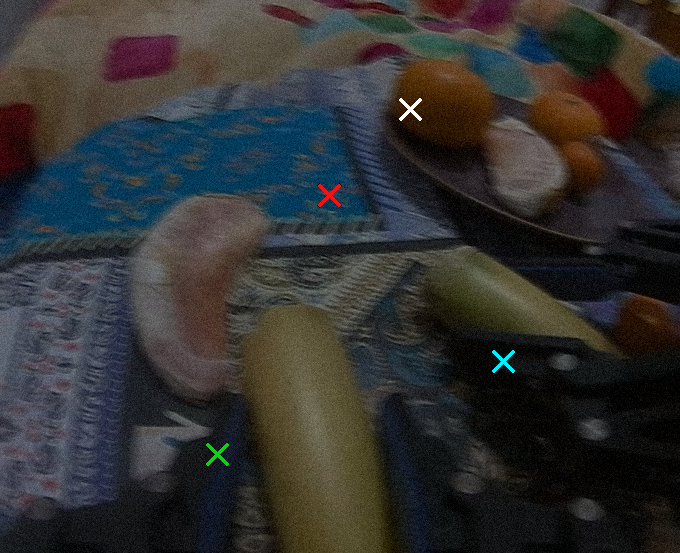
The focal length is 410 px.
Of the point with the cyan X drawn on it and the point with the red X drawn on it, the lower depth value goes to the point with the cyan X drawn on it.
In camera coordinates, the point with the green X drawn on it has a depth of 8.5 cm.
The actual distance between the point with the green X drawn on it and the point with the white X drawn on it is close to 21.8 cm.
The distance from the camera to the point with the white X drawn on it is 23.3 cm.
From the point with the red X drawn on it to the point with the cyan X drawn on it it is 13.1 cm.
